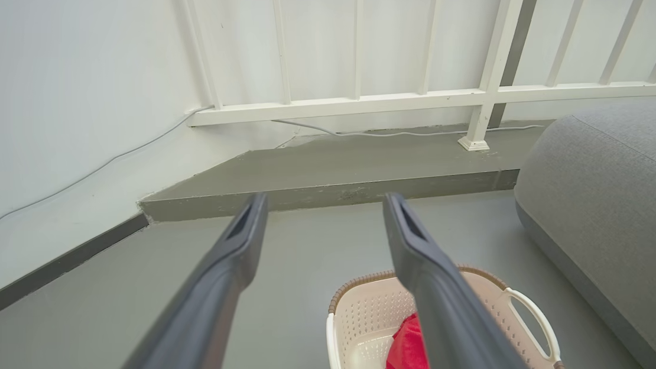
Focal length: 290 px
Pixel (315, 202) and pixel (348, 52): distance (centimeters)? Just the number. 52.0
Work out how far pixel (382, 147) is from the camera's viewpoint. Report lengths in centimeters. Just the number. 96.2
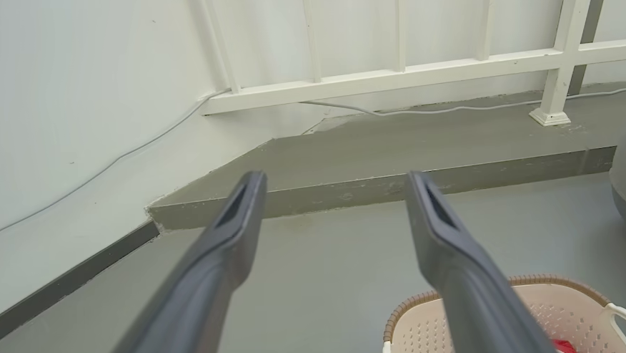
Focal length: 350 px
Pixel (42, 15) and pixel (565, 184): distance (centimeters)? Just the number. 108.2
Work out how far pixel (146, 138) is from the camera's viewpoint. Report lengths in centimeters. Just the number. 74.5
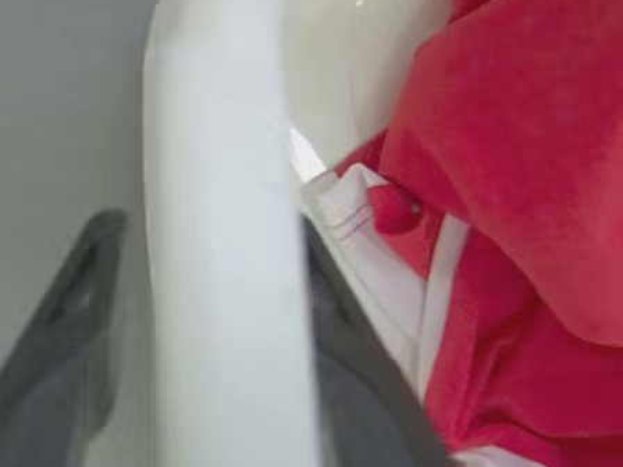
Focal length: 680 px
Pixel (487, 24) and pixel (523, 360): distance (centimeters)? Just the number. 9.0
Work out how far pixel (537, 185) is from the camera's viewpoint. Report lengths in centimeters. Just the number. 15.8
